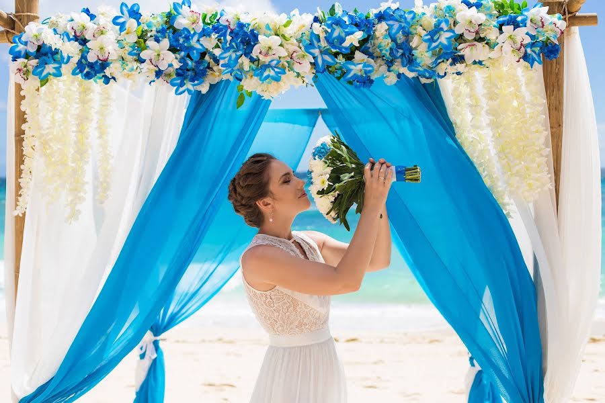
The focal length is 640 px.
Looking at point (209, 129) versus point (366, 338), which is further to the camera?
point (366, 338)

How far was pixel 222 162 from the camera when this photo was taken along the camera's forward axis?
2.69 m

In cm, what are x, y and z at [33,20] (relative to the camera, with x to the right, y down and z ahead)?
(-125, -85, 298)

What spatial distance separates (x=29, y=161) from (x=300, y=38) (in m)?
1.33

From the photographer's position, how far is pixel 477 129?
2502mm

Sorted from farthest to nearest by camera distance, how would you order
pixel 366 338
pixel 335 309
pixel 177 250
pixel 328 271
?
pixel 335 309, pixel 366 338, pixel 177 250, pixel 328 271

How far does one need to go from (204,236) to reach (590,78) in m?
18.2

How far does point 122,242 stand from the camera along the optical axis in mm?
2762

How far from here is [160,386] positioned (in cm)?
320

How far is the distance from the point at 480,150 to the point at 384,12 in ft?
2.15

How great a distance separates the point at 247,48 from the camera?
240cm

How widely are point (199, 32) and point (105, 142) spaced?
0.69 metres

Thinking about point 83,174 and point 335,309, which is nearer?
point 83,174

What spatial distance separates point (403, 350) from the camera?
702 cm

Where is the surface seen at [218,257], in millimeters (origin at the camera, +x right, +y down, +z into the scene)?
(-431, 289, 3291)

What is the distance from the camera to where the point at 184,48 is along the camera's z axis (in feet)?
8.04

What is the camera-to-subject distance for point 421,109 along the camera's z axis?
2.50 meters

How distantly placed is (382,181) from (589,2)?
20.1m

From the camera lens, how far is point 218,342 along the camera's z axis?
7508mm

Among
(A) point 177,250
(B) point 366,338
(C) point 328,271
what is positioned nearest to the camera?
(C) point 328,271

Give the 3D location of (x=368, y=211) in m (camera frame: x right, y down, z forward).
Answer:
(0.23, 0.03, 2.22)

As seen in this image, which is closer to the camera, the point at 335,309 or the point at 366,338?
the point at 366,338

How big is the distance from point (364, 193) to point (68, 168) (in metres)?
1.32
